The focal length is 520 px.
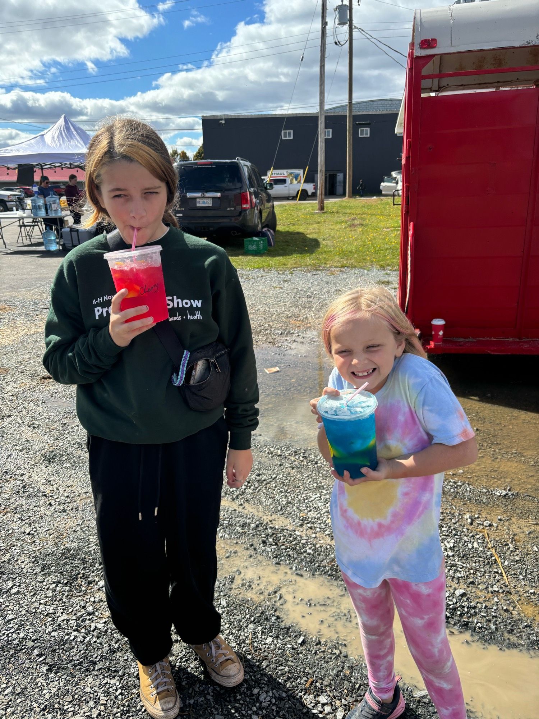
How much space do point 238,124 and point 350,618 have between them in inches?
1741

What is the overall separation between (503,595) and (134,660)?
5.16 ft

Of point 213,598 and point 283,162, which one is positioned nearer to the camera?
point 213,598

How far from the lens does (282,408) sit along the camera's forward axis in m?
4.25

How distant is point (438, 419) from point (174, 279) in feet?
2.93

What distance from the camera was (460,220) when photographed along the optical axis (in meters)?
4.18

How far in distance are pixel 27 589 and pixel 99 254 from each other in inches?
67.4

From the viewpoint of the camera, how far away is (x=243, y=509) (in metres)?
2.95

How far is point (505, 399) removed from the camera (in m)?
4.21

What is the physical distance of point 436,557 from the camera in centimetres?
151

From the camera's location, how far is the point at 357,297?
149cm

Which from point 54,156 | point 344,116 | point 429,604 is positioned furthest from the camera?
point 344,116

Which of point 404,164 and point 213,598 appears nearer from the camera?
point 213,598

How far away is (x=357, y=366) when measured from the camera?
57.2 inches

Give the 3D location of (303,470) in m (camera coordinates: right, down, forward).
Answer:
(0.22, 0.71, 3.33)

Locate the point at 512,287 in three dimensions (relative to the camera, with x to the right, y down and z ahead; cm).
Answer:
(199, -59, 426)

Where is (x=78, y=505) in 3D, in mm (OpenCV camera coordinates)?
(-1117, 854, 3039)

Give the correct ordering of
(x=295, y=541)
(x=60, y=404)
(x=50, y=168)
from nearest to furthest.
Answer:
(x=295, y=541) < (x=60, y=404) < (x=50, y=168)

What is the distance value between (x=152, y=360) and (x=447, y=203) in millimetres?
3358

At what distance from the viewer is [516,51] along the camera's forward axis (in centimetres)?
419

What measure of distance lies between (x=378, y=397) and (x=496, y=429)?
2.58 meters

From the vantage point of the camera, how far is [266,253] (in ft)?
38.2

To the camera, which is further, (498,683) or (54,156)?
(54,156)
